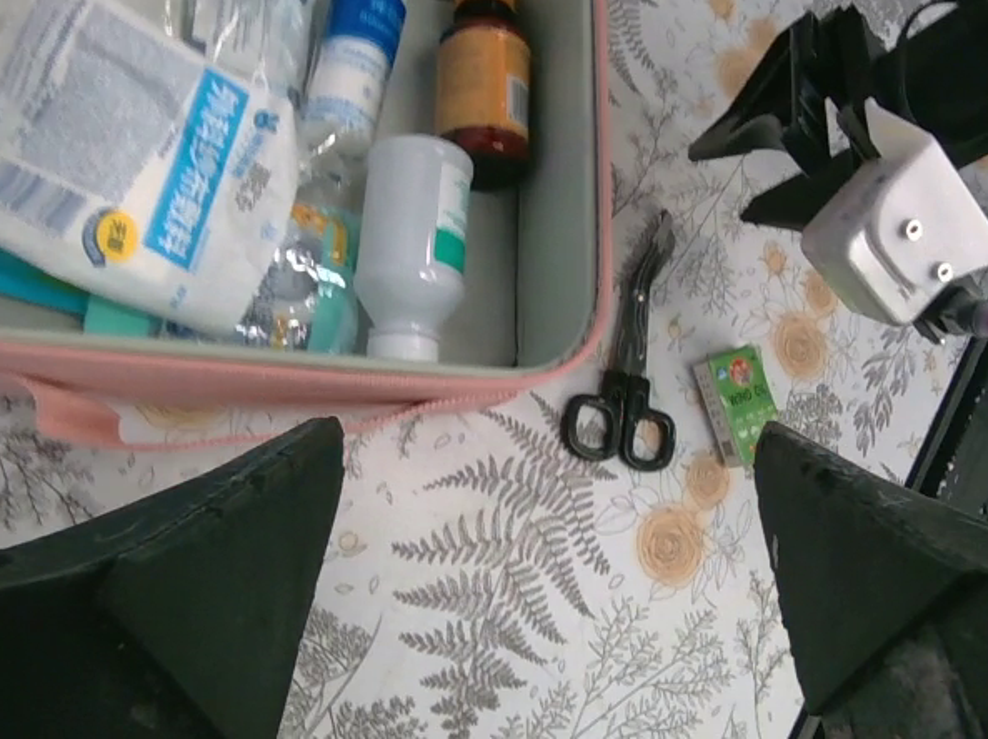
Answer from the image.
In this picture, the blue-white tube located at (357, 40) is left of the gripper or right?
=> left
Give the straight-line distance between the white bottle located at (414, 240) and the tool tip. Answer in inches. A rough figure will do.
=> roughly 6 in
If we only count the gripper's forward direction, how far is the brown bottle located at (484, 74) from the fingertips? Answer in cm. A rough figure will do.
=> roughly 22 cm
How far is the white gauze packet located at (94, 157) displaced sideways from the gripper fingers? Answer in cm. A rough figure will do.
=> left 16 cm
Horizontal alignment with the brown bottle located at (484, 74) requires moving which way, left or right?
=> left
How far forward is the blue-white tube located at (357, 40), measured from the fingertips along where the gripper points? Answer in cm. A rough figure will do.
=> roughly 22 cm
